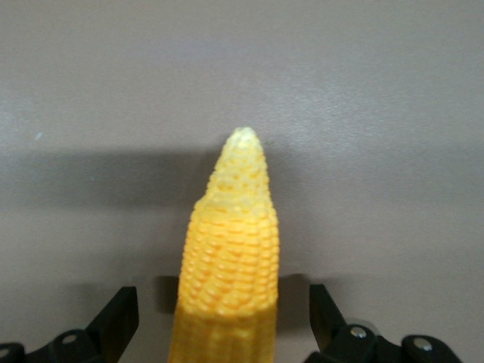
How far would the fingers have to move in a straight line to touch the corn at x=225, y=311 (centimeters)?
5.0 centimeters from the fingertips.
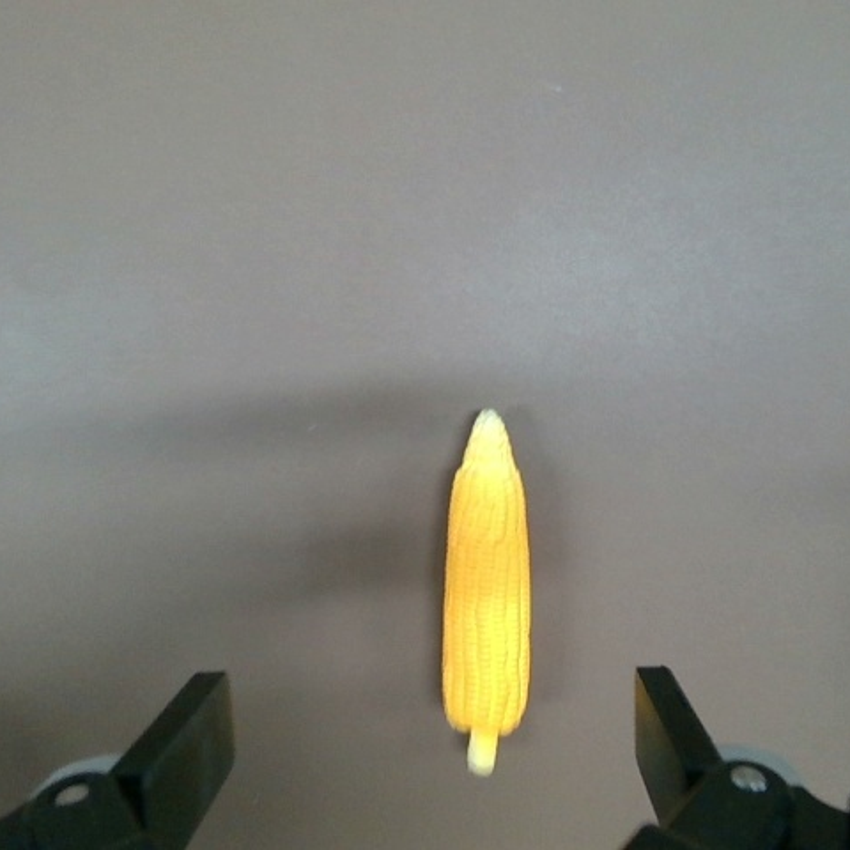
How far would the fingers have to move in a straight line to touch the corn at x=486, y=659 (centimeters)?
21.4 centimeters from the fingertips.
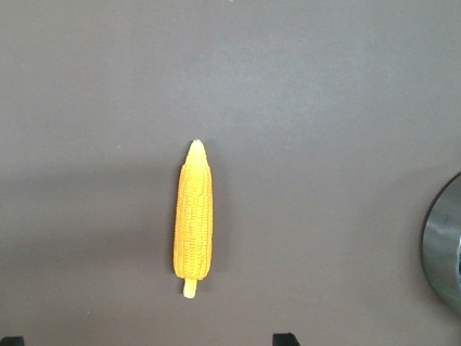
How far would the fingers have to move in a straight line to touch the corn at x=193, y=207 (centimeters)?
37.1 centimeters from the fingertips.
